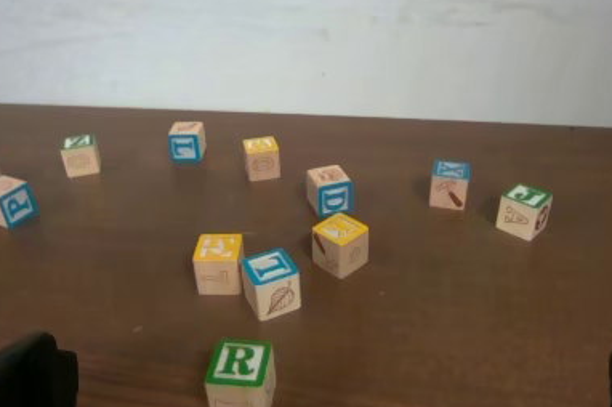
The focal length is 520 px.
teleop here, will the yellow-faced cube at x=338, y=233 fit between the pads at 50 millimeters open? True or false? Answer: true
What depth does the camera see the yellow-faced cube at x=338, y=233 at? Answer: 370 millimeters
